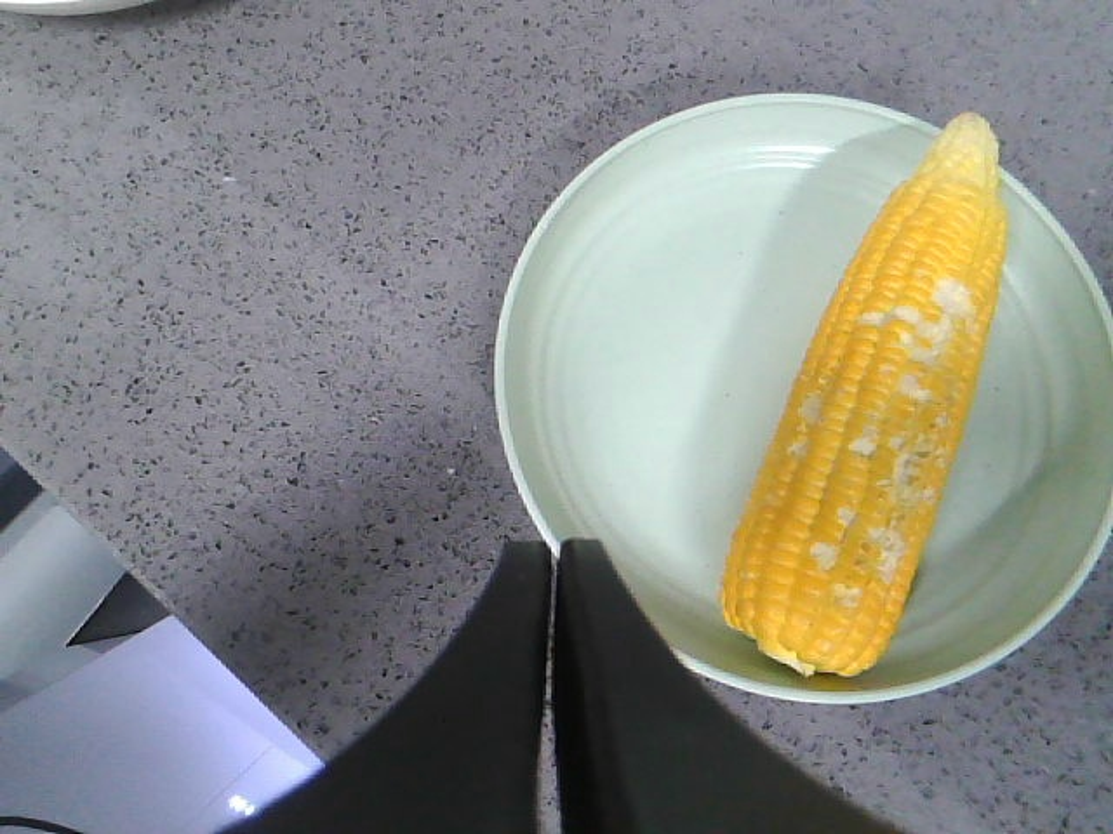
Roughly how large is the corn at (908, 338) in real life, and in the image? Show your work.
Physical span ≈ 16.5 cm
Endpoints: (784, 661), (989, 129)
Span in the image = sqrt((989 - 784)^2 + (661 - 129)^2) = 570 px
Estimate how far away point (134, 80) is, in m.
0.32
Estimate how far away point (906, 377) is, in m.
0.22
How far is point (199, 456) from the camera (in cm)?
28.3
